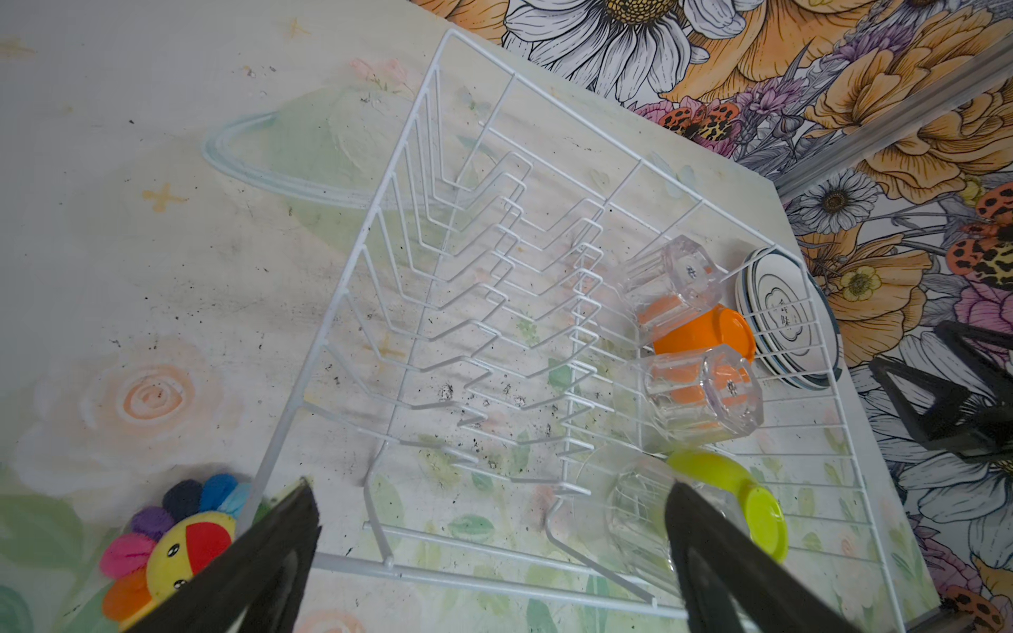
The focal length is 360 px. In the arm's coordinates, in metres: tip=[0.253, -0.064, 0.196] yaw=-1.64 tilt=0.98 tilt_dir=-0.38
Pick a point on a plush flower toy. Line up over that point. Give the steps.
Plush flower toy: at (177, 537)
Where the gripper would land: (378, 496)
Error right in the picture ≈ -0.103 m
Error up in the picture ≈ -0.016 m
Picture right, in the arm's axes = (cos(yaw), sin(yaw)) = (cos(-1.64), sin(-1.64)) = (-0.069, -0.998)
Picture up, in the arm's axes = (-sin(yaw), cos(yaw)) = (0.998, -0.069)
Move = error right × picture right + error up × picture up = -0.103 × (-0.069, -0.998) + (-0.016) × (0.998, -0.069) = (-0.009, 0.104) m
Target = tip + move = (0.253, -0.064) + (-0.009, 0.104) = (0.244, 0.040) m
Distance to move = √((-0.009)² + 0.104²) = 0.104 m
Lined up to begin with (within 0.02 m)? 0.104 ≥ 0.02, so no
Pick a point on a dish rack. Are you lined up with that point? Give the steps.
Dish rack: at (497, 227)
Where the gripper would land: (378, 496)
Error right in the picture ≈ 0.091 m
Error up in the picture ≈ 0.236 m
Picture right, in the arm's axes = (cos(yaw), sin(yaw)) = (cos(-1.64), sin(-1.64)) = (-0.069, -0.998)
Picture up, in the arm's axes = (-sin(yaw), cos(yaw)) = (0.998, -0.069)
Move = error right × picture right + error up × picture up = 0.091 × (-0.069, -0.998) + 0.236 × (0.998, -0.069) = (0.229, -0.107) m
Target = tip + move = (0.253, -0.064) + (0.229, -0.107) = (0.482, -0.171) m
Distance to move = √(0.229² + (-0.107)²) = 0.253 m
Lined up (within 0.02 m)? 0.253 ≥ 0.02, so no
